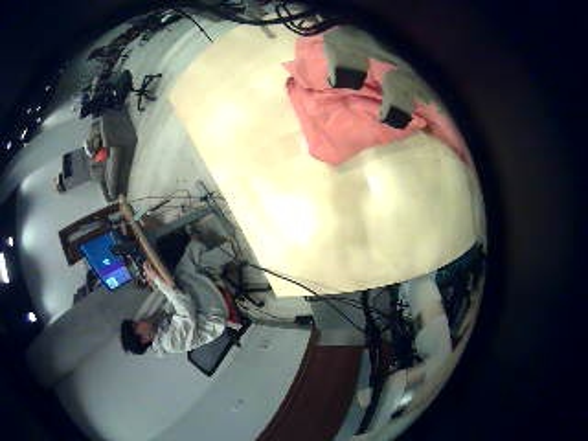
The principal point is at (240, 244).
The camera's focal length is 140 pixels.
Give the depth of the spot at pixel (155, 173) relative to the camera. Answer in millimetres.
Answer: The depth is 1754 millimetres.
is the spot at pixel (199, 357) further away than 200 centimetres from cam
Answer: No
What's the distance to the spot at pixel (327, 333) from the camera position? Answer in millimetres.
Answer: Its depth is about 1105 millimetres.
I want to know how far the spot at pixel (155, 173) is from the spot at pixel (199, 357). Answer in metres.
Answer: 2.481 metres
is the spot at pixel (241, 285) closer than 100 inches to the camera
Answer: Yes
